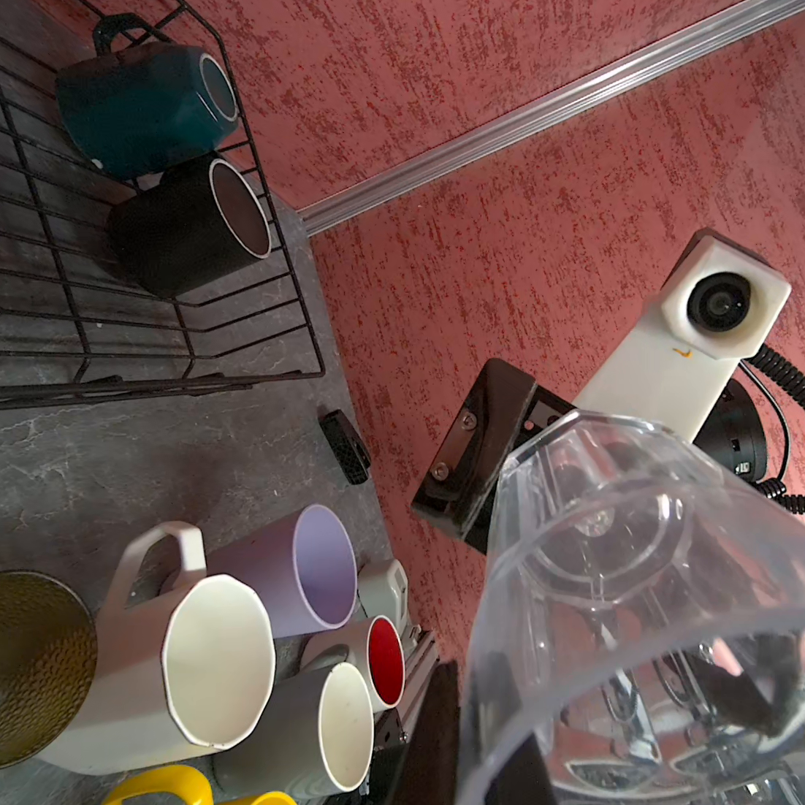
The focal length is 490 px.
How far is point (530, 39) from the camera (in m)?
0.692
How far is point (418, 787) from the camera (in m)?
0.065
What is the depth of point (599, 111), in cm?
83.8
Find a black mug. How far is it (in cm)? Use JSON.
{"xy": [191, 229], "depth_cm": 39.7}
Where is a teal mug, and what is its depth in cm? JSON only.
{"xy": [147, 101], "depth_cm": 38.9}
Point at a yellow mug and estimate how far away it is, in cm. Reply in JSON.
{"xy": [176, 780], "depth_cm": 26.4}
